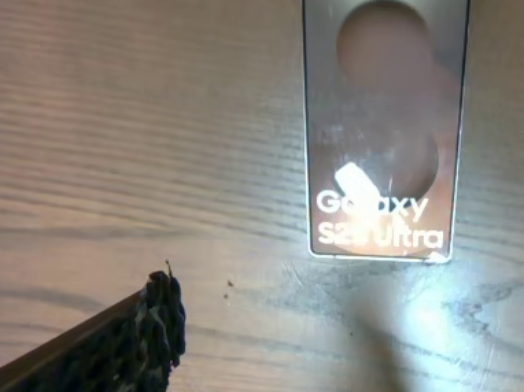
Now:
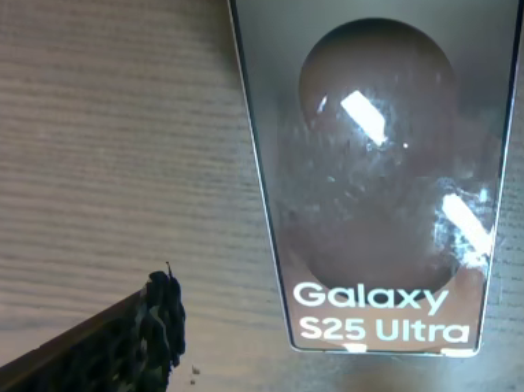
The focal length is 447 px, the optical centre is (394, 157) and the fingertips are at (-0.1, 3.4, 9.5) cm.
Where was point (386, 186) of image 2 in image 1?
[387, 113]
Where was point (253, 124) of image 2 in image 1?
[306, 65]
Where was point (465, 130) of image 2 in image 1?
[438, 75]
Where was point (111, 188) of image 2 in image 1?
[199, 116]
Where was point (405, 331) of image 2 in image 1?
[396, 236]
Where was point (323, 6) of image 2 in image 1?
out of view
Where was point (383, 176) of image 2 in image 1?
[385, 105]
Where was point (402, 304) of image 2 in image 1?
[394, 211]
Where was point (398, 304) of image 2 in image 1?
[391, 211]
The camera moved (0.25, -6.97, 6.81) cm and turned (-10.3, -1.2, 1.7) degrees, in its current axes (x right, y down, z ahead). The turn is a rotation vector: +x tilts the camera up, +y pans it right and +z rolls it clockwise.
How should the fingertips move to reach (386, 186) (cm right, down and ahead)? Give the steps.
In image 1: (387, 113)
Lens distortion: small
Corrected for the turn = (387, 113) rotated by (10.3, 1.2, -1.7) degrees = (394, 30)
Parallax in y = 30 − 186 = -156 px
Pixels from centre = 30 − 157 = -127 px
Depth = (focal length × move down − pixels from centre × move ahead) ÷ parallax = (447 × (-6.97) − (-127) × 6.81) ÷ (-156) = (-3115.59 − (-864.87)) ÷ (-156) = -2250.72 ÷ (-156) = 14.4 cm
Right of the camera = (x − centre x) × depth ÷ focal length = (386 − 394) × 14.4 ÷ 447 = -0.3 cm
Down from the camera = (y − centre y) × depth ÷ focal length = (186 − 157) × 14.4 ÷ 447 = 0.9 cm
Offset = (right, down, depth) − fingertips = (-0.3, 0.9, 14.4) − (-0.1, 3.4, 9.5) = (-0.2, -2.5, 4.9) cm
Would closing now pinch that exact spot? no
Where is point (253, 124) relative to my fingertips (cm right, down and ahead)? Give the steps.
In image 1: (306, 65)
Lens distortion: small
Corrected for the turn = (306, 65) rotated by (10.3, 1.2, -1.7) degrees = (307, -20)
Parallax in y = -20 − 124 = -144 px
Pixels from centre = -20 − 157 = -177 px
Depth = (focal length × move down − pixels from centre × move ahead) ÷ parallax = (447 × (-6.97) − (-177) × 6.81) ÷ (-144) = (-3115.59 − (-1205.37)) ÷ (-144) = -1910.22 ÷ (-144) = 13.3 cm
Right of the camera = (x − centre x) × depth ÷ focal length = (253 − 394) × 13.3 ÷ 447 = -4.2 cm
Down from the camera = (y − centre y) × depth ÷ focal length = (124 − 157) × 13.3 ÷ 447 = -1.0 cm
Offset = (right, down, depth) − fingertips = (-4.2, -1.0, 13.3) − (-0.1, 3.4, 9.5) = (-4.1, -4.4, 3.8) cm
Would closing now pinch that exact spot? no
